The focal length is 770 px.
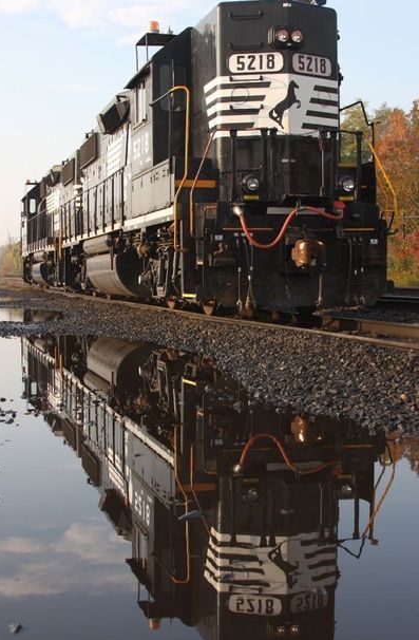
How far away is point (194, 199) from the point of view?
1066 cm

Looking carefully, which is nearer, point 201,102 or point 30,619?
point 30,619

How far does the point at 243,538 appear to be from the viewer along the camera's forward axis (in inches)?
123

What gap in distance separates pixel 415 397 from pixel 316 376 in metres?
1.22

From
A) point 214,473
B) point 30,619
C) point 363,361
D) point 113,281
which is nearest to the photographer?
point 30,619

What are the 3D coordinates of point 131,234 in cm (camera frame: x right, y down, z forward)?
(-152, -165, 1511)

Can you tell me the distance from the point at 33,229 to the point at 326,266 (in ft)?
87.3

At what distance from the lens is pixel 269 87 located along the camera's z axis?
411 inches

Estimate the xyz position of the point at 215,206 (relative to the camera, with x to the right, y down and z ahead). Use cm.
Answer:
(8, -147, 1009)

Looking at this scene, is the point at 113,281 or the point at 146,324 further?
the point at 113,281

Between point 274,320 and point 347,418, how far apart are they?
21.7ft

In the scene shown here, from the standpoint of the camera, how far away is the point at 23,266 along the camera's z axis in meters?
38.6

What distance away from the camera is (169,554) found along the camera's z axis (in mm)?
2943

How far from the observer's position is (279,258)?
9962 mm

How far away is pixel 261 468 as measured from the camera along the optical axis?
4136mm

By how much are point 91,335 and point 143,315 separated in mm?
2573

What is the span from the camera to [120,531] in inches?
127

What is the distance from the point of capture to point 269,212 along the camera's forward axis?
10.3 metres

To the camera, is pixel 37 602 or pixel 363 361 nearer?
pixel 37 602

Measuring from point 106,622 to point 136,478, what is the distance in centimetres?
163

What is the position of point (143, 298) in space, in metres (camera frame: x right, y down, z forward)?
(-1.45, -0.47, 16.88)

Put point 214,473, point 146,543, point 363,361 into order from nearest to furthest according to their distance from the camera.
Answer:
1. point 146,543
2. point 214,473
3. point 363,361

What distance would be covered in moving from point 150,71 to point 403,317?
557 cm
